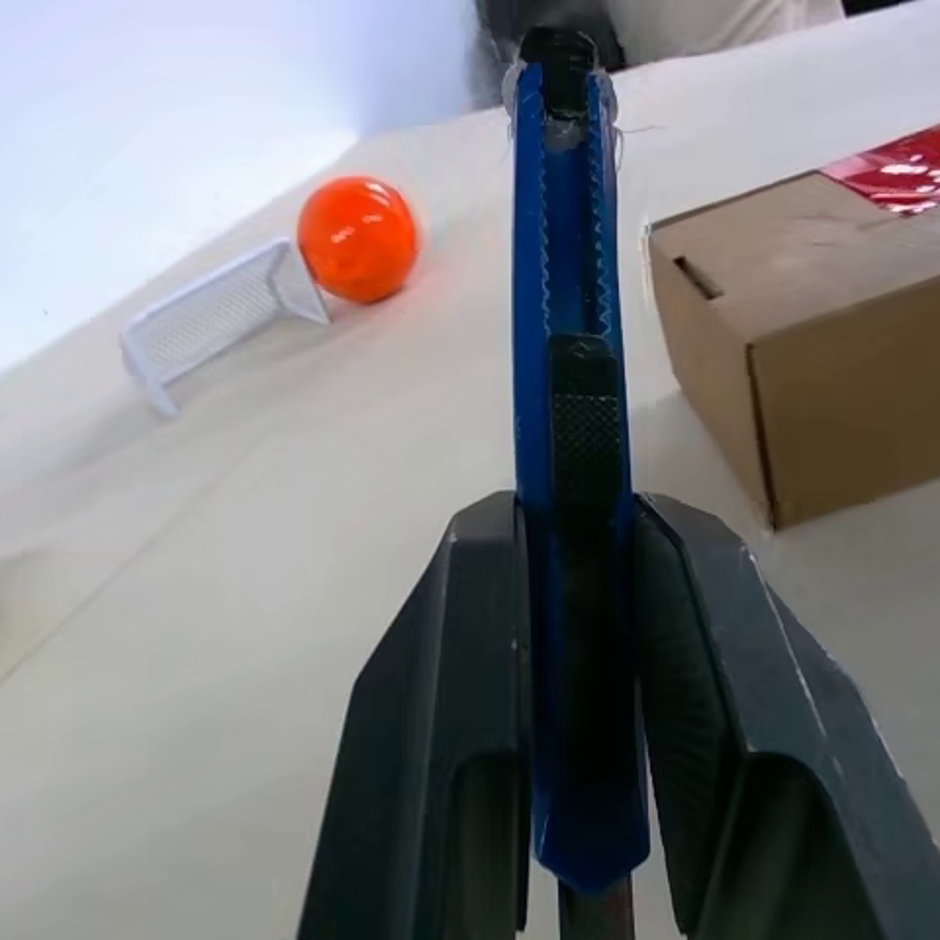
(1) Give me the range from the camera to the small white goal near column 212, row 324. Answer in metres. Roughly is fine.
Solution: 0.43 metres
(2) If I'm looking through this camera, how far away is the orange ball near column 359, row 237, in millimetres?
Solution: 424 millimetres
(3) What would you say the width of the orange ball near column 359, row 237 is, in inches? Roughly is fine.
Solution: 3 inches
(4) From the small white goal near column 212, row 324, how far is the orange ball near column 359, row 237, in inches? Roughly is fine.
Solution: 4 inches
